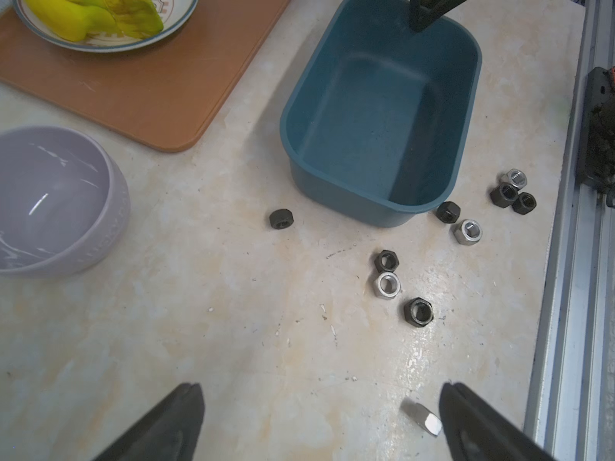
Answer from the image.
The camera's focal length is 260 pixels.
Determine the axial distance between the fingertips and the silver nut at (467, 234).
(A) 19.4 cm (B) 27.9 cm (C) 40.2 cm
(A) 19.4 cm
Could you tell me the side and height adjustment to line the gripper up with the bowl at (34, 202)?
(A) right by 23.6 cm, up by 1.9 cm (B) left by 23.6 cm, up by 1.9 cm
(B) left by 23.6 cm, up by 1.9 cm
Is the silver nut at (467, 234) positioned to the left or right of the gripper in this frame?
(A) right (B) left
(A) right
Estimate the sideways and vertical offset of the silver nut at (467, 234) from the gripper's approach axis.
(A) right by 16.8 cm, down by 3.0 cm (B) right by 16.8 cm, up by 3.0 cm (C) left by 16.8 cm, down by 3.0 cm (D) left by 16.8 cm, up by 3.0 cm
(A) right by 16.8 cm, down by 3.0 cm
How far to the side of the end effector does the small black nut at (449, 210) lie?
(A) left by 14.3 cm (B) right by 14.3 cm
(B) right by 14.3 cm
